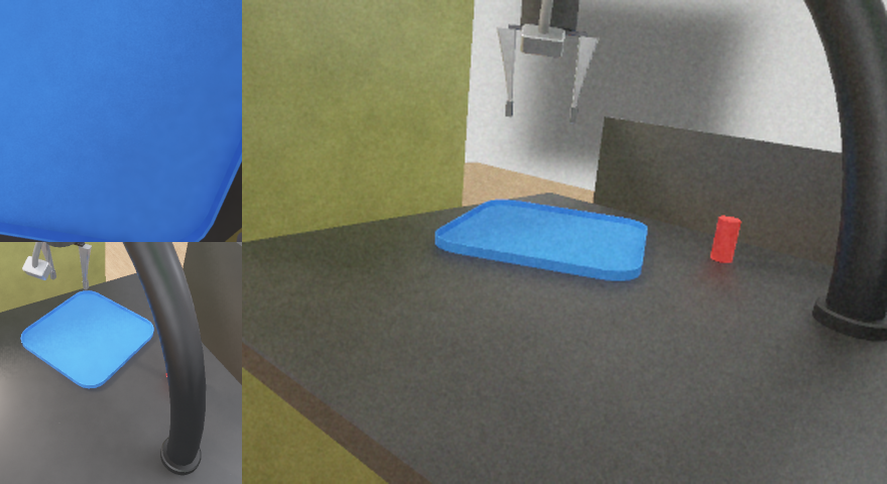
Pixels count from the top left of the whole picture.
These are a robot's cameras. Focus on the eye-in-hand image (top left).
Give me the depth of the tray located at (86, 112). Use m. about 0.310 m
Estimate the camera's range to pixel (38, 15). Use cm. about 27.4 cm
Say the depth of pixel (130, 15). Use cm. about 27.4 cm
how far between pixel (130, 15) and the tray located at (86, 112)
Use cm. about 8.0 cm
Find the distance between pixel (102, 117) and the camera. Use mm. about 312 mm
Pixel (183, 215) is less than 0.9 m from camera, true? yes
